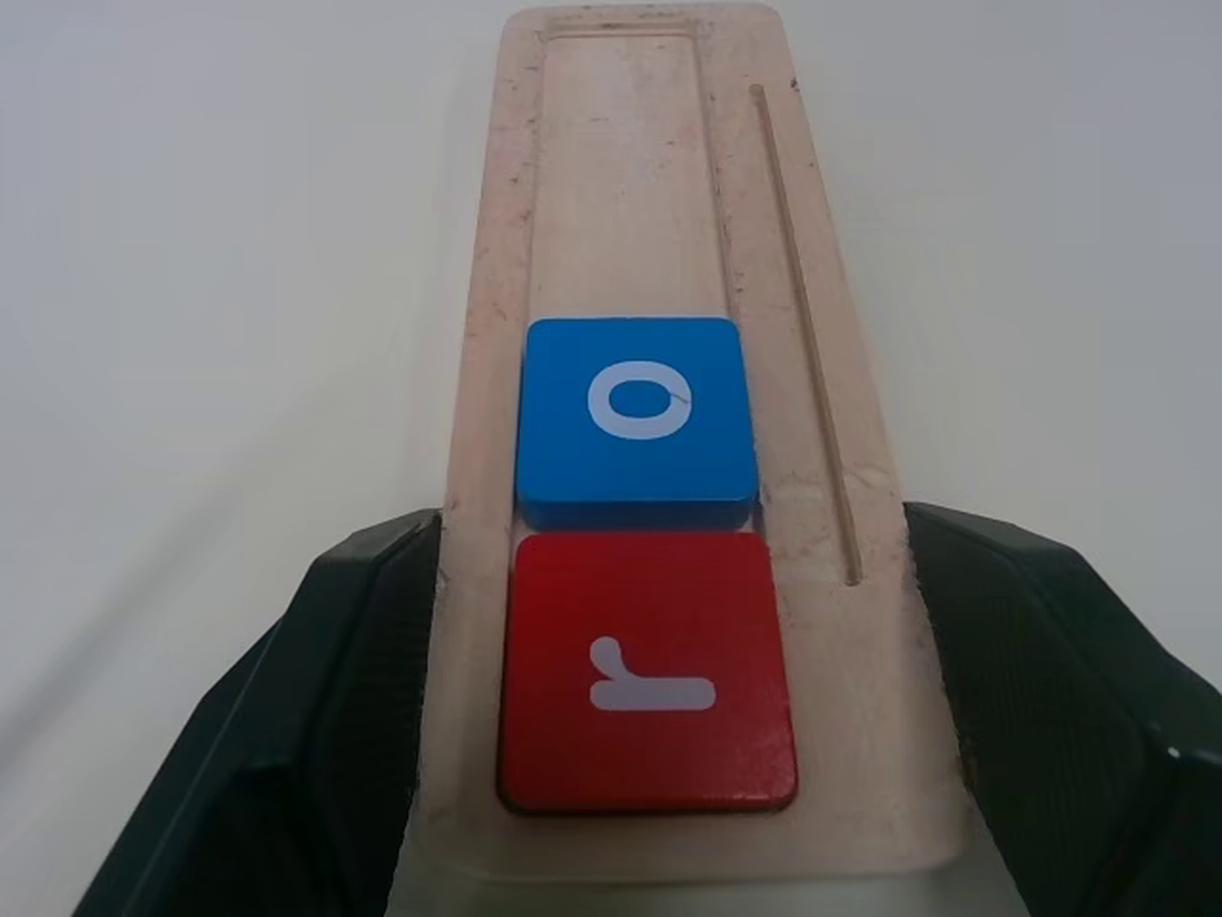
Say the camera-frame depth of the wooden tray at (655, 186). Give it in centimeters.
13.5 cm
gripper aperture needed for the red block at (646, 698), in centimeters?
3.1 cm
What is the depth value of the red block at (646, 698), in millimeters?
83 mm
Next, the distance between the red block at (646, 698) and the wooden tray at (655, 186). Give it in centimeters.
9.2 cm
